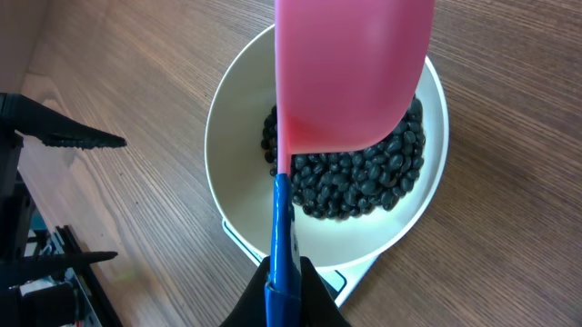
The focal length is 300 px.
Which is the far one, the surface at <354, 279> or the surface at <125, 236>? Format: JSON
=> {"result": "surface at <125, 236>"}
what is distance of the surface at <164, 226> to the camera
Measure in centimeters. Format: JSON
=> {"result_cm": 41.0}
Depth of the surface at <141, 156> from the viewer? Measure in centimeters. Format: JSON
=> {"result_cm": 44.7}
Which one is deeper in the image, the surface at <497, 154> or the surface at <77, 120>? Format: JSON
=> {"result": "surface at <77, 120>"}
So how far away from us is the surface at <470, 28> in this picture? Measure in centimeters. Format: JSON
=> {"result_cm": 23.4}
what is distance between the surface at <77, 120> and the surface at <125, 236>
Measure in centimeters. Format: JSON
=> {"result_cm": 26.7}
